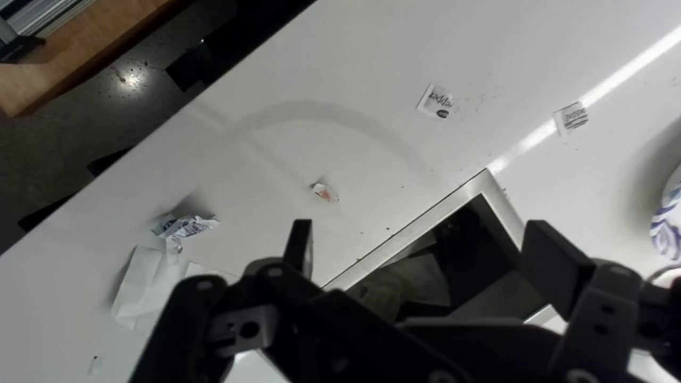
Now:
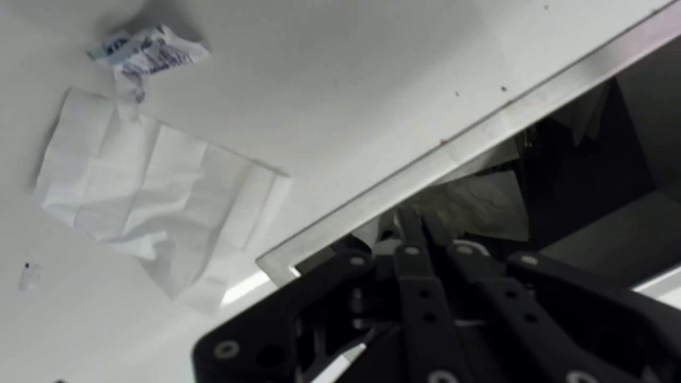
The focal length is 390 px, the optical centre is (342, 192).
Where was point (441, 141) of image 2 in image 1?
[357, 259]
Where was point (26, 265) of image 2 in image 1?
[95, 357]
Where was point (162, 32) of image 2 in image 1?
[195, 219]
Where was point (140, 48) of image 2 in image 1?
[182, 225]
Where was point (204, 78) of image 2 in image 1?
[216, 235]
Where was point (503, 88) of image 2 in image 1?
[387, 228]
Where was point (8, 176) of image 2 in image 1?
[92, 299]
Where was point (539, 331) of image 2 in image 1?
on the gripper
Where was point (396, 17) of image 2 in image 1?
[322, 197]
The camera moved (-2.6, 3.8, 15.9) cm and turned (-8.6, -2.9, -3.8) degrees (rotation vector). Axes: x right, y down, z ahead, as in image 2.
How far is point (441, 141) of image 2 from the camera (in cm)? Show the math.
In image 1: (357, 259)
Lens distortion: small
With the camera's turn undone = (357, 259) rotated by (8.6, 2.9, 3.8) degrees = (374, 201)
Shift in x = 374 - 441 = -67 px
Pixels from centre = 374 - 342 = 32 px
Depth = (focal length * move right - pixels from centre * move ahead) / shift = (390 * (-2.6) - 32 * 15.9) / (-67) = (-1014 - 508.8) / (-67) = -1522.8 / (-67) = 22.7 cm
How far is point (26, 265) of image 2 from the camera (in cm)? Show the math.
In image 1: (95, 357)
Lens distortion: small
With the camera's turn undone = (95, 357) rotated by (8.6, 2.9, 3.8) degrees = (125, 273)
Shift in x = 125 - 26 = 99 px
Pixels from centre = 125 - 342 = -217 px
Depth = (focal length * move right - pixels from centre * move ahead) / shift = (390 * (-2.6) - (-217) * 15.9) / 99 = (-1014 - (-3450.3)) / 99 = 2436.3 / 99 = 24.6 cm
